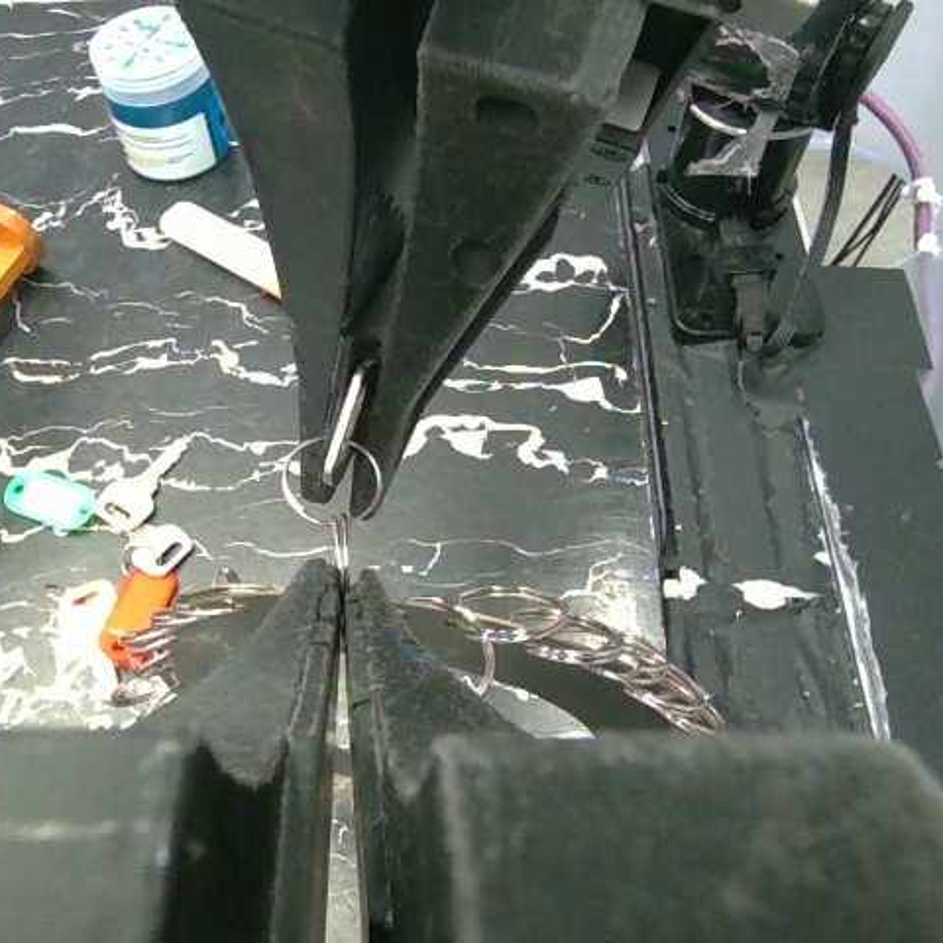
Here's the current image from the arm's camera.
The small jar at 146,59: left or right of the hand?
left
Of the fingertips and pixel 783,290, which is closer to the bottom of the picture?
the fingertips
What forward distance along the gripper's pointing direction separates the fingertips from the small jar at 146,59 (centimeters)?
roughly 37.7 cm
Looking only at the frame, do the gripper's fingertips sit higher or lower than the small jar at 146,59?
lower
